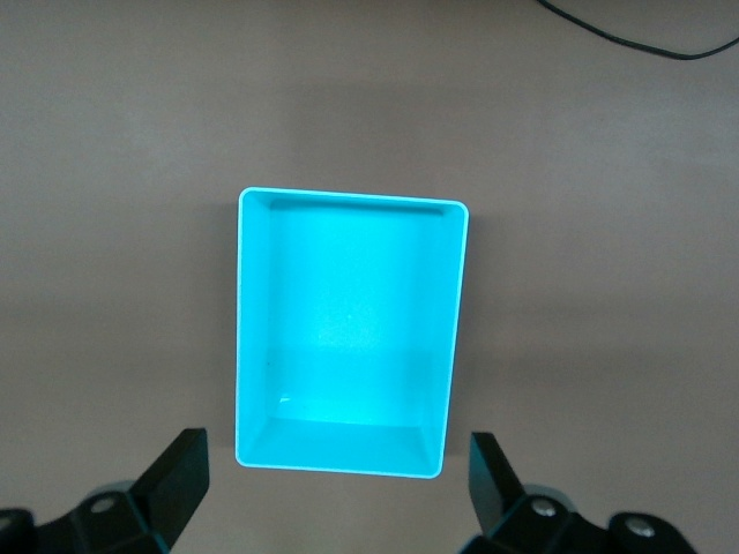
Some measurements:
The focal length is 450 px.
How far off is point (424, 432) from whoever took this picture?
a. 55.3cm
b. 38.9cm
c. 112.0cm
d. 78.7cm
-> a. 55.3cm
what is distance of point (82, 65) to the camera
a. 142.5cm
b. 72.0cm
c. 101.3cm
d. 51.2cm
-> d. 51.2cm
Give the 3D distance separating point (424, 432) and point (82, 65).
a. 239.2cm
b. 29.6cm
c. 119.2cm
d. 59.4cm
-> d. 59.4cm
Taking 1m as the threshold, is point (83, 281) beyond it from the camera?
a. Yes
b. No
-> b. No
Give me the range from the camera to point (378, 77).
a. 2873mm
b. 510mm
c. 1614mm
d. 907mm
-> b. 510mm
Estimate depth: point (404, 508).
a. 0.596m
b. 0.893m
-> a. 0.596m
